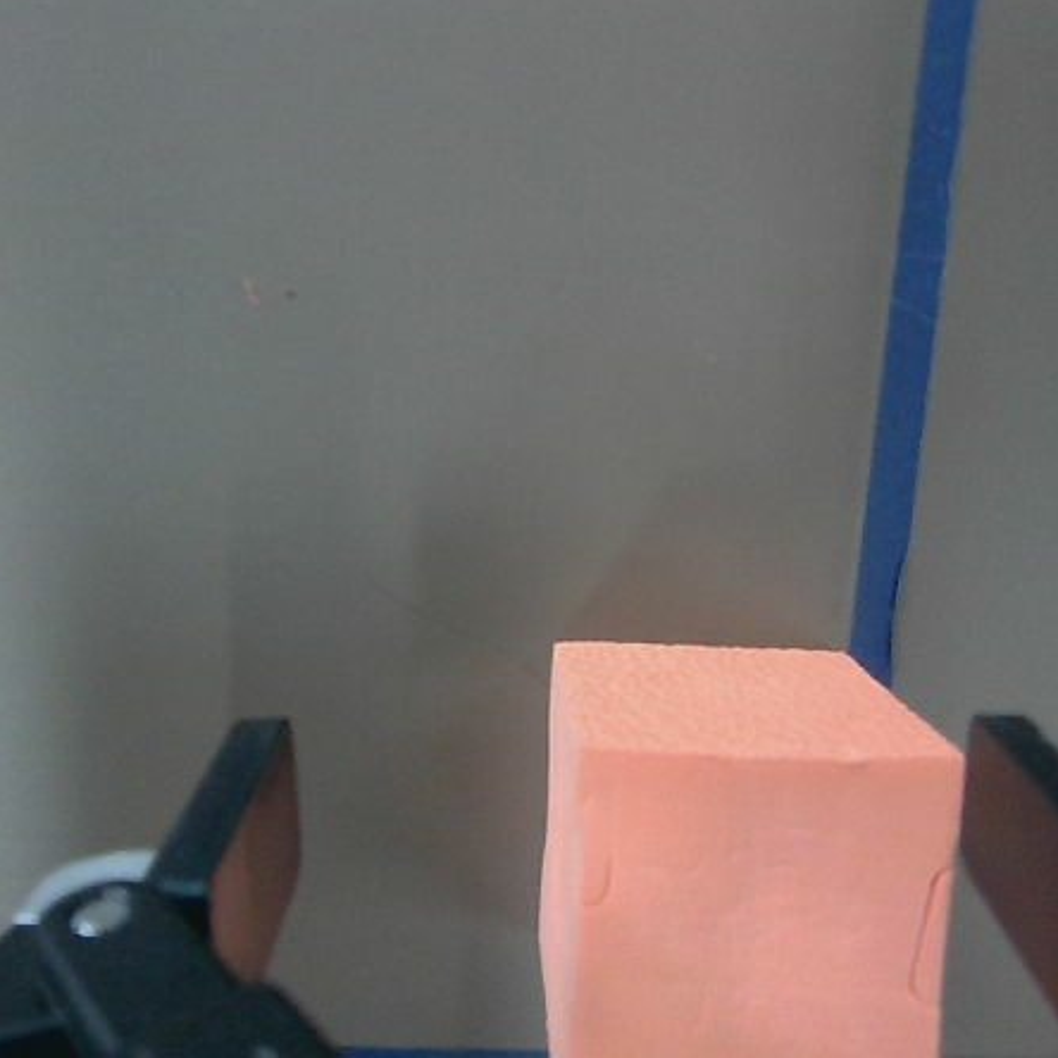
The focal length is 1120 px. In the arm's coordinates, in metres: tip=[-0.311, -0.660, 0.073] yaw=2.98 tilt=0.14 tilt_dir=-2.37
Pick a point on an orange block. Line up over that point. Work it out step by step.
Orange block: at (756, 808)
Where the gripper would land: (609, 711)
Error right in the picture ≈ 0.021 m
Error up in the picture ≈ -0.013 m
Picture right, in the arm's axes = (cos(yaw), sin(yaw)) = (cos(2.98), sin(2.98)) = (-0.987, 0.161)
Picture up, in the arm's axes = (-sin(yaw), cos(yaw)) = (-0.161, -0.987)
Move = error right × picture right + error up × picture up = 0.021 × (-0.987, 0.161) + (-0.013) × (-0.161, -0.987) = (-0.019, 0.016) m
New position = tip + move = (-0.311, -0.660) + (-0.019, 0.016) = (-0.330, -0.644) m
Length of the move = √((-0.019)² + 0.016²) = 0.025 m
Lined up before the move (within 0.02 m)? 0.025 ≥ 0.02, so no
